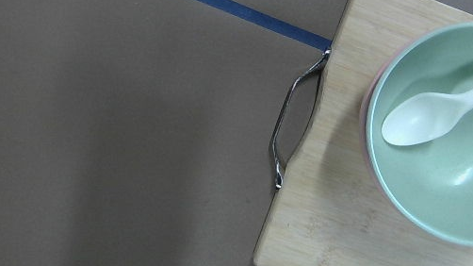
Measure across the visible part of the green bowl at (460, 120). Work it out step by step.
Physical size: about 13.2 cm
Endpoints: (460, 24), (460, 243)
Size in the image = 243 - 24 = 219 px
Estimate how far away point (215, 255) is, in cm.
34.0
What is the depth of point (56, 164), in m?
0.34
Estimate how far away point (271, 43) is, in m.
0.34
